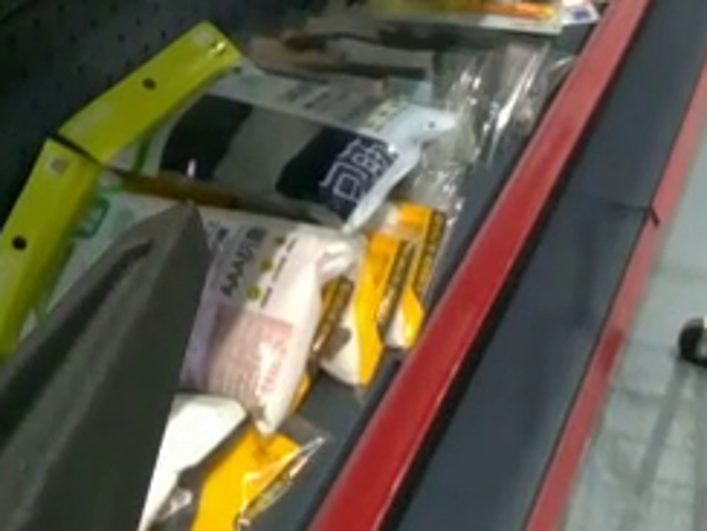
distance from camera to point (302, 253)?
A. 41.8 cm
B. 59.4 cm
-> B
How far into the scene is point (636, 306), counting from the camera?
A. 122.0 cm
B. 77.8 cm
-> A
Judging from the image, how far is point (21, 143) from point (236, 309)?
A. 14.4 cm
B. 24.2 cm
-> B
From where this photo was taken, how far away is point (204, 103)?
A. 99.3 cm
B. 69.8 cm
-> B
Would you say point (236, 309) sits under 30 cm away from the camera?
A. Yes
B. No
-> B
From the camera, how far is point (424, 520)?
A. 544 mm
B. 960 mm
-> B
